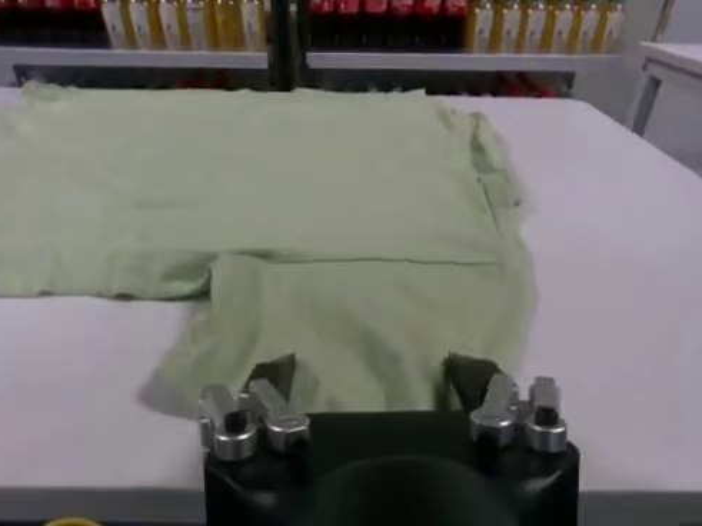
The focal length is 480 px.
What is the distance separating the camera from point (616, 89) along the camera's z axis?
4.500 feet

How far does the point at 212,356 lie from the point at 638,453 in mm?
173

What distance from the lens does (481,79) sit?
53.03 inches

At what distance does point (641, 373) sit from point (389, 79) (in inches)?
50.68

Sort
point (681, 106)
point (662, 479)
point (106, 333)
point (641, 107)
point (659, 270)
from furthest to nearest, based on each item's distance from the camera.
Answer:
point (681, 106) → point (641, 107) → point (659, 270) → point (106, 333) → point (662, 479)

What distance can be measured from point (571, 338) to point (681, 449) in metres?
0.063

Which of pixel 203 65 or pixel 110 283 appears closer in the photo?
pixel 110 283

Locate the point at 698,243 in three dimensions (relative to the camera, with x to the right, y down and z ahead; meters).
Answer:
(0.219, -0.012, 0.290)

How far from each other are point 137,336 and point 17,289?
0.075 metres

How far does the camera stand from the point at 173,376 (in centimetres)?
19.0

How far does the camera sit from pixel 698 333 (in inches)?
8.94

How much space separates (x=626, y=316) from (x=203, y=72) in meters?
1.354

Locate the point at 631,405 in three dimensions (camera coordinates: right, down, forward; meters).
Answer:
(0.116, 0.059, 0.191)

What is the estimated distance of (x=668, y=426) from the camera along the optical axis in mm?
183

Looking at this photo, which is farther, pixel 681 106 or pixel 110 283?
pixel 681 106

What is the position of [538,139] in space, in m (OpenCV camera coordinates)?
(0.165, -0.109, 0.413)

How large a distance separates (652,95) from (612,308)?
1.242 metres

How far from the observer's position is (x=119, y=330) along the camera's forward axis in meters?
0.226

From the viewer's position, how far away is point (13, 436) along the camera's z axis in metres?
0.177

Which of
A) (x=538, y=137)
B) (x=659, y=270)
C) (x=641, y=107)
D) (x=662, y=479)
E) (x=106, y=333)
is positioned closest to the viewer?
(x=662, y=479)

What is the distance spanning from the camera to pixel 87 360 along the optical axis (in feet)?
0.693

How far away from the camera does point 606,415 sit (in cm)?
18.7

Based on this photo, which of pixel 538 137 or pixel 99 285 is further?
pixel 538 137
